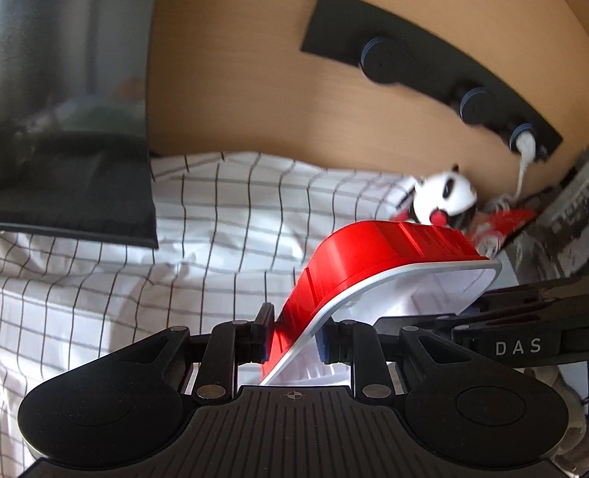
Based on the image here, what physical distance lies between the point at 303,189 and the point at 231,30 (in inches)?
10.35

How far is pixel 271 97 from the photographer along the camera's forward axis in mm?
314

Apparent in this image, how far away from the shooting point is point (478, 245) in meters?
0.39

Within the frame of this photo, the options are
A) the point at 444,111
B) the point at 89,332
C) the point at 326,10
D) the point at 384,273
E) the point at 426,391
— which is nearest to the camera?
the point at 426,391

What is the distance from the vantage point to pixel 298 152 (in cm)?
38.4

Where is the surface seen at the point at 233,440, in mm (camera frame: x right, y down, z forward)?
(-12, 40, 44)

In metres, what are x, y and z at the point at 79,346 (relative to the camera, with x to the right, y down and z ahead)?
(-0.272, 0.134, 0.258)

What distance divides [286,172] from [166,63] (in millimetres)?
224

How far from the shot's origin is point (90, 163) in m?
0.22

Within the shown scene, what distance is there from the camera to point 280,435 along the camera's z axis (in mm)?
47

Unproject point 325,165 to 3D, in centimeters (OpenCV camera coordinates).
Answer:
(4.6, -10.9, 40.5)

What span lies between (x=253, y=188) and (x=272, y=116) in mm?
114

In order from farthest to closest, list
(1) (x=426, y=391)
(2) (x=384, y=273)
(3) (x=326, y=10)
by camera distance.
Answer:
(3) (x=326, y=10) → (2) (x=384, y=273) → (1) (x=426, y=391)

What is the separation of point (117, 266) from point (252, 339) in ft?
1.21

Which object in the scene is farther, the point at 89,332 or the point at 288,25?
the point at 89,332

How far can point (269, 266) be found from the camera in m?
0.43

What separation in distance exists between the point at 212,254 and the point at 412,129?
0.34 meters

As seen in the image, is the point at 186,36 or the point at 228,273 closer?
the point at 186,36

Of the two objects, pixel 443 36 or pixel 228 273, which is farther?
pixel 228 273

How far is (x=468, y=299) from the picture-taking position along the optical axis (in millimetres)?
158

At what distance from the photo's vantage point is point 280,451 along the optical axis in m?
0.04

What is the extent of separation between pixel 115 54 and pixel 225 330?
0.22 meters

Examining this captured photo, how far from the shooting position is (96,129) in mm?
197
